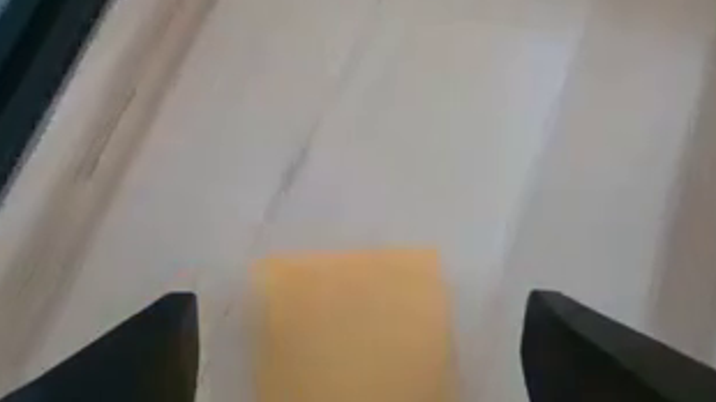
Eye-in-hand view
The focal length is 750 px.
Which is the far one, the spot at pixel [366, 56] or the spot at pixel [195, 359]?
The spot at pixel [366, 56].

how far away is the spot at pixel [412, 292] from the camera in this shot
Roughly is fine.
148 mm.

How much distance separates the camera from the spot at pixel [640, 68]? Roughly is fine.
166 mm.

Please tell me the depth of the spot at pixel [102, 384] as seen from the camera. Roughly is fine.
72 mm.

i need the depth for the spot at pixel [130, 165]
Roughly is fine.
154 mm.

What distance separates the spot at pixel [102, 384] from the spot at pixel [640, 68]? Roughly is fine.
135 mm.

depth from camera for the spot at pixel [550, 315]
Roughly is fine.
98 mm.

